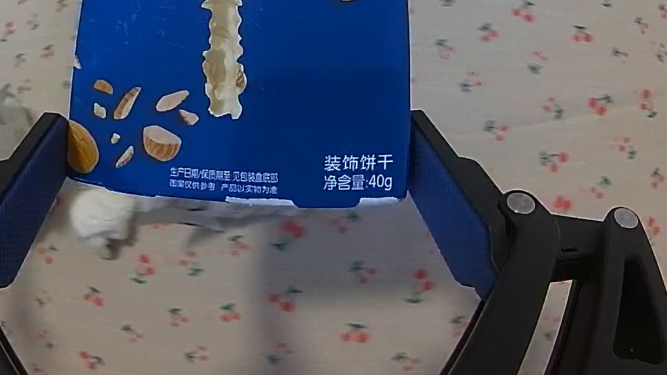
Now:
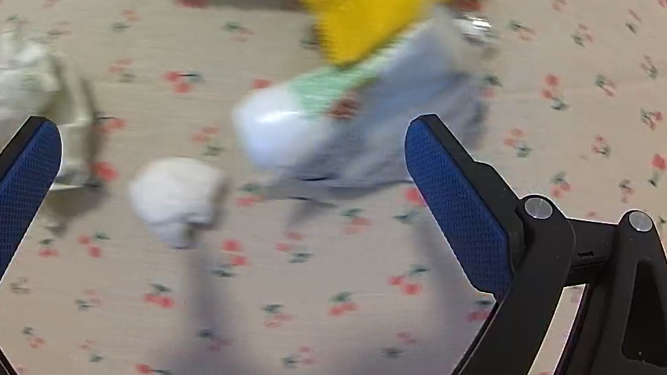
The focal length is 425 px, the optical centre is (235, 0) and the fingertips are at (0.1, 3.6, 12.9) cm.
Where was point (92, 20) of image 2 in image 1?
[48, 79]
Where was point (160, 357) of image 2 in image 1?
[95, 346]
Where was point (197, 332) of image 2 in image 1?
[121, 327]
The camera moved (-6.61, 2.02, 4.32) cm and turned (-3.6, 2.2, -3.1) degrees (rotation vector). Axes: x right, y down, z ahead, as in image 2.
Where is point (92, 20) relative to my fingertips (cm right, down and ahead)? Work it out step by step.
Same point in image 1: (48, 79)
Lens distortion: too large to triangulate
Depth by eye ~ 24.0 cm
Right of the camera ~ -8.4 cm
Down from the camera ~ 1.2 cm
Offset = (right, down, depth) - fingertips = (-8.4, 1.2, 24.0) - (0.1, 3.6, 12.9) = (-8.5, -2.4, 11.1) cm
Between the fingers? no
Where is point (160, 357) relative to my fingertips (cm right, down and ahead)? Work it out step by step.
Same point in image 1: (95, 346)
Lens distortion: too large to triangulate
Depth by eye ~ 14.7 cm
Right of the camera ~ -3.6 cm
Down from the camera ~ 17.1 cm
Offset = (right, down, depth) - fingertips = (-3.6, 17.1, 14.7) - (0.1, 3.6, 12.9) = (-3.7, 13.5, 1.8) cm
Between the fingers? no
